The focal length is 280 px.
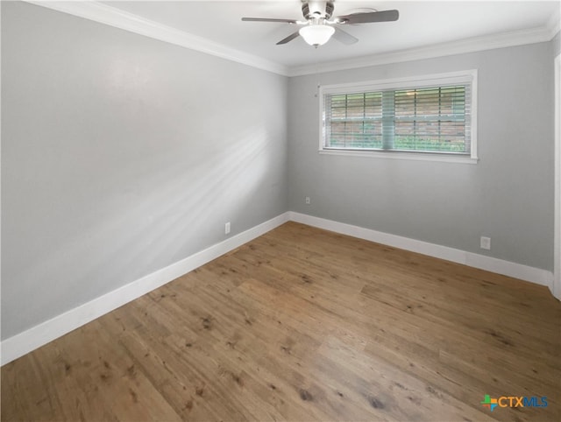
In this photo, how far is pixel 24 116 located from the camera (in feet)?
5.82

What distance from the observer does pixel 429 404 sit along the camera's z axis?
1509 mm

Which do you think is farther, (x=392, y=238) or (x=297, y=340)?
(x=392, y=238)

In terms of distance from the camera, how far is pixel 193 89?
2809mm

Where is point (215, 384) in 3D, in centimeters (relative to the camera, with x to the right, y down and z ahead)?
(-39, 103, 164)

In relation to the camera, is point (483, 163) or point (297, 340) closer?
point (297, 340)

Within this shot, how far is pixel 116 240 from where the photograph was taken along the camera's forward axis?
7.69ft

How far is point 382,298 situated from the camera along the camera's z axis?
2.52m

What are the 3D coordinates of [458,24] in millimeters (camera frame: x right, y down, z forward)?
(1528, -1611, 2375)

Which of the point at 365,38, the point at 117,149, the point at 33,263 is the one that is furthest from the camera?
the point at 365,38

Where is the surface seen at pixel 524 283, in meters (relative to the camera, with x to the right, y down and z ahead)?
(2.41, 0.71, 2.72)

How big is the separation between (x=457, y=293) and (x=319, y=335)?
146 centimetres

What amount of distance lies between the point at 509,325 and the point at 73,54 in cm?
381

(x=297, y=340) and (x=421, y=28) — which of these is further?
(x=421, y=28)

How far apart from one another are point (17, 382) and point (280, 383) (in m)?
1.60

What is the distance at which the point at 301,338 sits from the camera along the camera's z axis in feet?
6.64

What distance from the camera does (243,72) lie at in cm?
336

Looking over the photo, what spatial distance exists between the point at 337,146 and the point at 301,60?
1.24 metres

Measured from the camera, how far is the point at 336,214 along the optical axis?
13.4ft

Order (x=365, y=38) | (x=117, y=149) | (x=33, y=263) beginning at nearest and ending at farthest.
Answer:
(x=33, y=263) < (x=117, y=149) < (x=365, y=38)

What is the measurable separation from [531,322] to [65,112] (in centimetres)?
383

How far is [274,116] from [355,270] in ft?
8.06

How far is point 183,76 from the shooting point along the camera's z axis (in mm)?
2697
